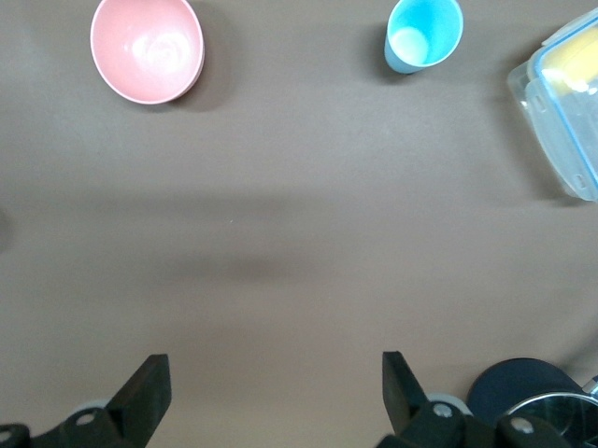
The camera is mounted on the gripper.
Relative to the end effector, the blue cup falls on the right.
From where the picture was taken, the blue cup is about 434 mm away.
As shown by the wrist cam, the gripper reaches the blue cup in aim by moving up.
